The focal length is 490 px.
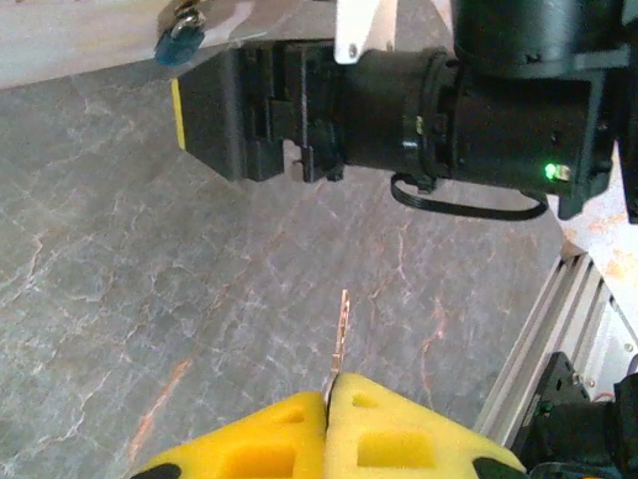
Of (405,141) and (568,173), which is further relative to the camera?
(405,141)

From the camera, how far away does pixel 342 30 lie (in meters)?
0.210

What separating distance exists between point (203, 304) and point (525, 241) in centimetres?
41.9

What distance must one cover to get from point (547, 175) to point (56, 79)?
0.835ft

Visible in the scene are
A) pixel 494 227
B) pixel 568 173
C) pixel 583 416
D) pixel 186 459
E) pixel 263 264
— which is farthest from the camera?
pixel 494 227

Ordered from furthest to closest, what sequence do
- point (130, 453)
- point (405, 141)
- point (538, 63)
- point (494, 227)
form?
point (494, 227) → point (130, 453) → point (405, 141) → point (538, 63)

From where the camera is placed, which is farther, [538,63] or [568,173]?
[568,173]

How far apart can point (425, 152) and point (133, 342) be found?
0.172 m

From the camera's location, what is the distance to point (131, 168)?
277 mm

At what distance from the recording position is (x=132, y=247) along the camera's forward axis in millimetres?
264

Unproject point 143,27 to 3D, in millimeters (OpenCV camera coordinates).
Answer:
(-95, -115, 260)

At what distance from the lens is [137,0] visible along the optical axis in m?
0.230

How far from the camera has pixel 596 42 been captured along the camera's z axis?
14.9 cm

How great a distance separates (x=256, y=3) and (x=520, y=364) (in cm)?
40.4

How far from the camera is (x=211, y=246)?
0.296 metres

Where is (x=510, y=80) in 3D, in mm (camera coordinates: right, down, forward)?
(74, -61, 184)

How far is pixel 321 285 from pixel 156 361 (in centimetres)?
12.7

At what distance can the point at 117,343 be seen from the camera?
0.244 meters

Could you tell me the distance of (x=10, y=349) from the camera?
214 millimetres

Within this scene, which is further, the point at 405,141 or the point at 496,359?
the point at 496,359

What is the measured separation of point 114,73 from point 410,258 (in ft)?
0.869

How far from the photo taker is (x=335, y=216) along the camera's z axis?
0.372m

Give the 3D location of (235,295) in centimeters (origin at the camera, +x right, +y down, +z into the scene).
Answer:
(-5.1, 3.4, 29.5)
